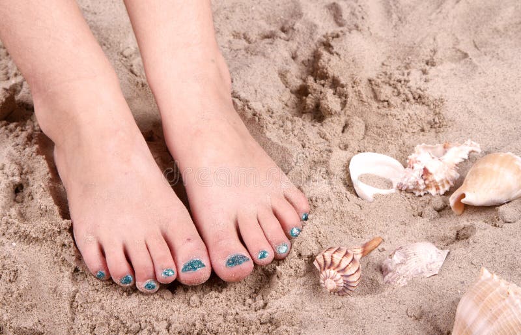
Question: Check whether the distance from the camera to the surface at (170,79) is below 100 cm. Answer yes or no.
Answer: Yes

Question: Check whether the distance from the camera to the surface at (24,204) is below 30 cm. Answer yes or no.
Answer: No

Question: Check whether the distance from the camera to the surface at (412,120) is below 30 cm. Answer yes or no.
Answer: No

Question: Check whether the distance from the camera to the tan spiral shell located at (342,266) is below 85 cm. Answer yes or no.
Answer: Yes

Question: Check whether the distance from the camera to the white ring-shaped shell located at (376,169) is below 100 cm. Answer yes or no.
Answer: Yes

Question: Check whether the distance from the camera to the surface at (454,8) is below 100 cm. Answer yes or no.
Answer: Yes

